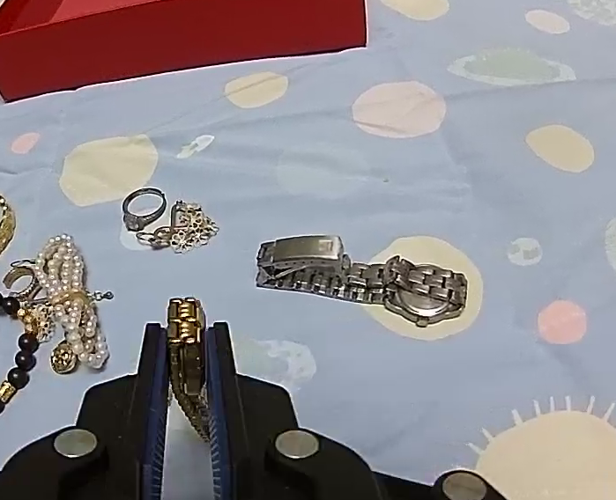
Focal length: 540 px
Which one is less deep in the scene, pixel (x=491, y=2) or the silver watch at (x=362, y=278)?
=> silver watch at (x=362, y=278)
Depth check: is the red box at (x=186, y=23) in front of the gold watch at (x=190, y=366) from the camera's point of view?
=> no
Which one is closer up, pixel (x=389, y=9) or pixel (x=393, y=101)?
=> pixel (x=393, y=101)
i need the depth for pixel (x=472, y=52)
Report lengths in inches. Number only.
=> 11
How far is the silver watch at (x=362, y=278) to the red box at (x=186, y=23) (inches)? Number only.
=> 7
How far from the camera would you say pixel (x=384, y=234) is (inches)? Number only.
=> 8
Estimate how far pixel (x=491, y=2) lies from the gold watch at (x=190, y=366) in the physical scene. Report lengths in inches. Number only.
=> 12
